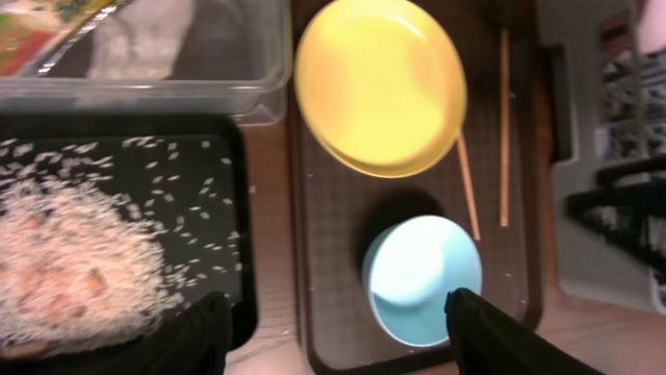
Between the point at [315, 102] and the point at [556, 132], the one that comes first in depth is the point at [315, 102].
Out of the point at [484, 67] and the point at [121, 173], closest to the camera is the point at [121, 173].
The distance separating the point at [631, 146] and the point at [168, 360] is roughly 45.0 cm.
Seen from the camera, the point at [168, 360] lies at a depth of 7.2 cm.
